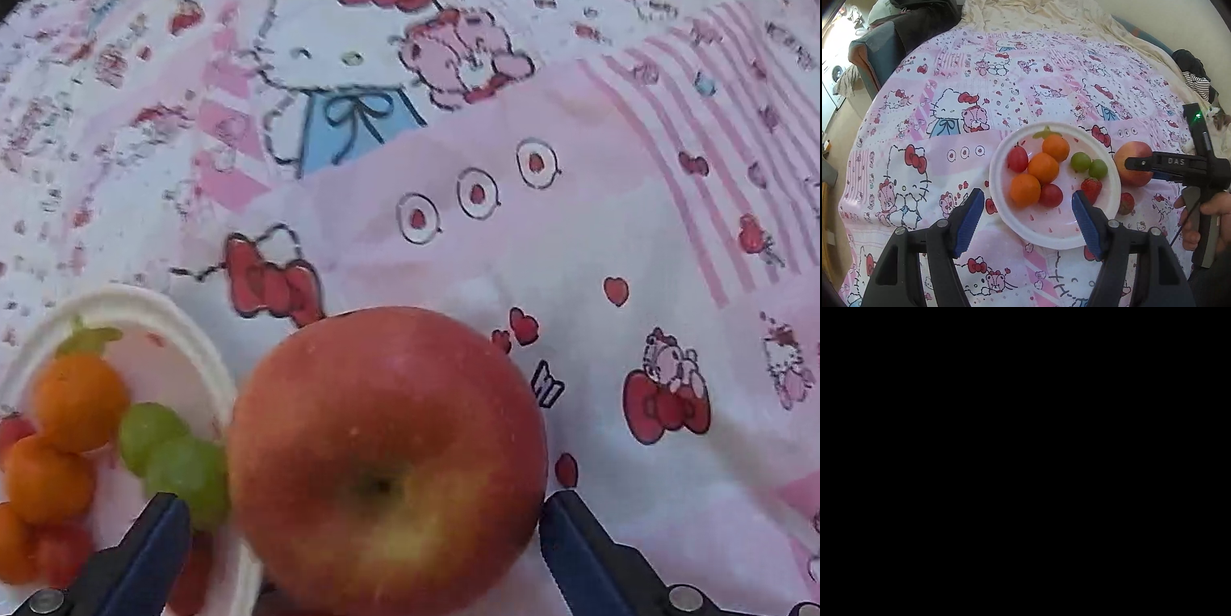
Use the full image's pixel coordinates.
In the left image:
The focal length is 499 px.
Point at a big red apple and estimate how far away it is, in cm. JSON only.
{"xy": [385, 457], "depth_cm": 10.0}
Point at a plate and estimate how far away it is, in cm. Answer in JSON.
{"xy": [172, 371], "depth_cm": 19.1}
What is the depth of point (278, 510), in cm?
10.5
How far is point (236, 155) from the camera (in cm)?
18.6
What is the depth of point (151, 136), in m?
0.232
